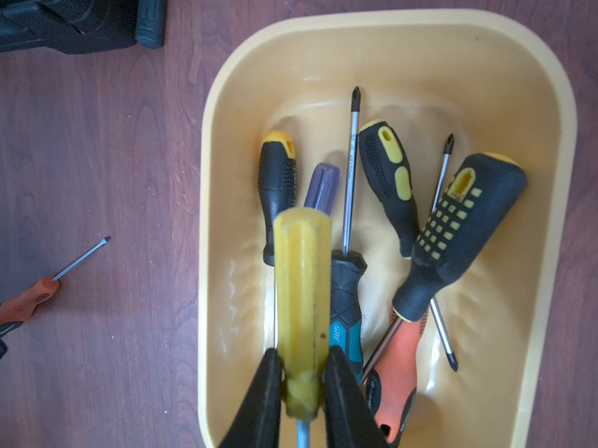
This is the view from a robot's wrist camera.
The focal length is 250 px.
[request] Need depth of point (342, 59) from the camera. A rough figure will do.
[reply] 13 centimetres
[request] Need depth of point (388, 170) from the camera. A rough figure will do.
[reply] 15 centimetres
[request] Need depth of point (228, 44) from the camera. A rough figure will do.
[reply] 19 centimetres
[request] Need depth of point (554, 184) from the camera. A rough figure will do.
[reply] 10 centimetres
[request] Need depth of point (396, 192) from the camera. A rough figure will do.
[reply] 15 centimetres
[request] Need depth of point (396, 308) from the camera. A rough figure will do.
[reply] 15 centimetres
